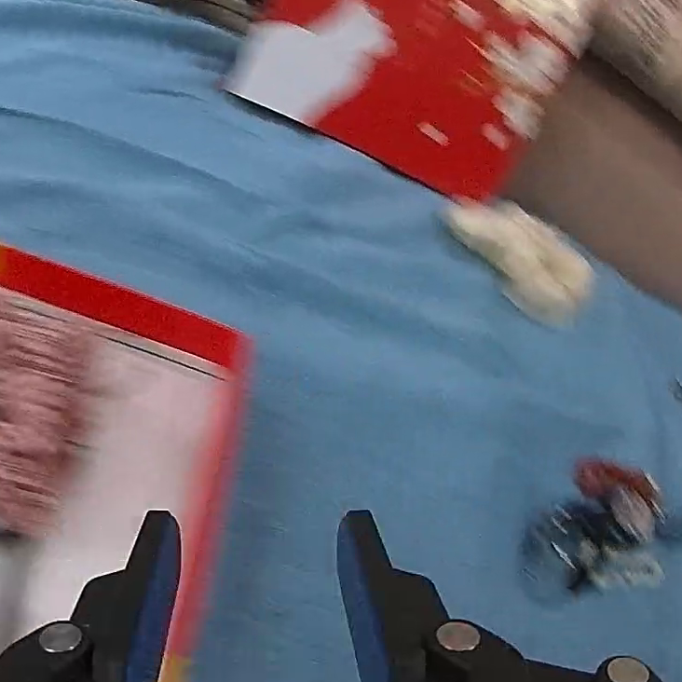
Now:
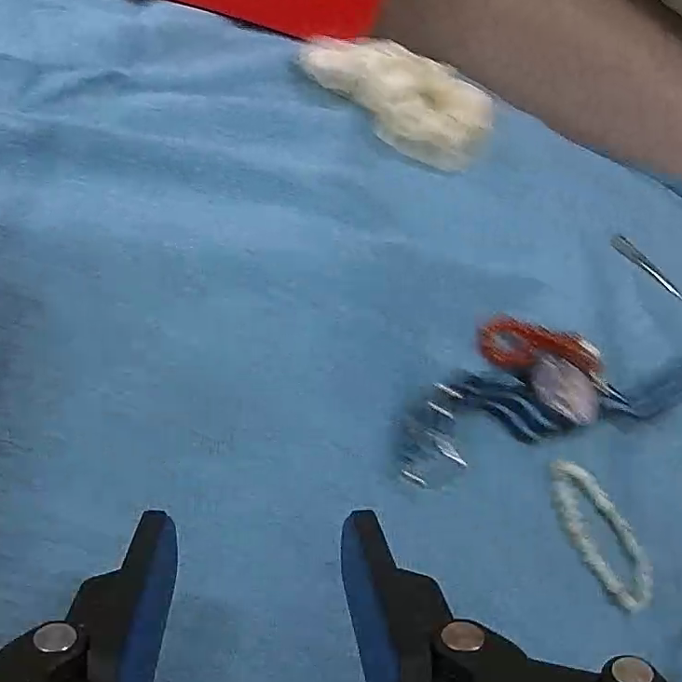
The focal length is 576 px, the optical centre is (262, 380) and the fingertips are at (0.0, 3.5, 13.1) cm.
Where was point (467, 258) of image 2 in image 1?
[568, 407]
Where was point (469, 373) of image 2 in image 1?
[568, 503]
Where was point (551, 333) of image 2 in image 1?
[625, 469]
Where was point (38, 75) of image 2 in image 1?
[247, 204]
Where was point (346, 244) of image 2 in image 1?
[486, 392]
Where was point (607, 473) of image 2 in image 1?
[658, 585]
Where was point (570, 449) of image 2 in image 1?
[634, 565]
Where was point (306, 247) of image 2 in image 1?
[459, 394]
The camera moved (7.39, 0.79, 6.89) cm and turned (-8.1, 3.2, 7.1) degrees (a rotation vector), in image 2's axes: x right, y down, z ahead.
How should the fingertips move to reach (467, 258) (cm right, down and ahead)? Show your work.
In image 1: (568, 407)
Lens distortion: too large to triangulate
Depth by eye ≈ 27.1 cm
Right of the camera ≈ 10.3 cm
Down from the camera ≈ -6.1 cm
From the fingertips = (right, down, depth) - fingertips = (10.3, -6.1, 27.1) - (0.0, 3.5, 13.1) = (10.3, -9.6, 14.0) cm
Between the fingers? no
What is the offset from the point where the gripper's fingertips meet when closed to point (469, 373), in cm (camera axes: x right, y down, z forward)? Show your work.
In image 1: (568, 503)
Lens distortion: too large to triangulate
Depth by eye ≈ 23.1 cm
Right of the camera ≈ 8.7 cm
Down from the camera ≈ -0.3 cm
From the fingertips = (right, down, depth) - fingertips = (8.7, -0.3, 23.1) - (0.0, 3.5, 13.1) = (8.7, -3.8, 10.0) cm
Between the fingers? no
